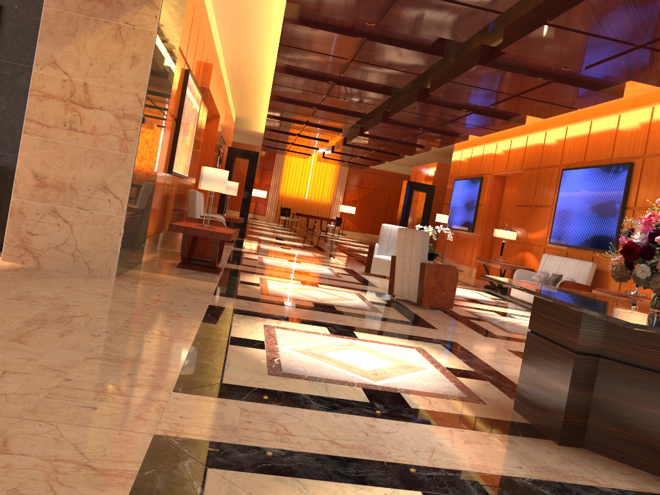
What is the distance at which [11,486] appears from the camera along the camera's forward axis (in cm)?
171

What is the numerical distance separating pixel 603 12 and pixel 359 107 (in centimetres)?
694

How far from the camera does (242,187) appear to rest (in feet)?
97.0

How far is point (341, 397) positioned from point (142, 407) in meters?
1.09

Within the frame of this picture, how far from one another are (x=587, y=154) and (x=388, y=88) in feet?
12.3

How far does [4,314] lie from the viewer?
356cm

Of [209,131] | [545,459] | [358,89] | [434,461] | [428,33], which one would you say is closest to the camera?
[434,461]

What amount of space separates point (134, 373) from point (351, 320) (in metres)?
2.84

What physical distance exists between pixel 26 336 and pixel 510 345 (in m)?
4.30

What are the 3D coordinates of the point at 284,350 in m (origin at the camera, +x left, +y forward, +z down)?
(0.31, 3.88, 0.86)

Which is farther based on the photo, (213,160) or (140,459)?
(213,160)

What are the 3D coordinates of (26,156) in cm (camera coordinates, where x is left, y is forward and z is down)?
(282, 531, -64)

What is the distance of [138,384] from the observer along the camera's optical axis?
9.05ft

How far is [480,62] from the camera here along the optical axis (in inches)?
302

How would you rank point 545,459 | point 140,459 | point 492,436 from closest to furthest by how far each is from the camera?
point 140,459 → point 545,459 → point 492,436

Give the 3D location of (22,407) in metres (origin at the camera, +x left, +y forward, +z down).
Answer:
(1.23, 2.28, 0.73)

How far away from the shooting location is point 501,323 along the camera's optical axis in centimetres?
713

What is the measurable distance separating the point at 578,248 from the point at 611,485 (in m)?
7.97

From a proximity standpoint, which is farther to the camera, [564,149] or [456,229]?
[456,229]

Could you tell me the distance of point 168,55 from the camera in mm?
6171

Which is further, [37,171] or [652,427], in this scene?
[37,171]

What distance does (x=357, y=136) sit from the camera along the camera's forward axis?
54.0 feet

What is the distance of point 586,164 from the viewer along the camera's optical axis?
33.5 ft
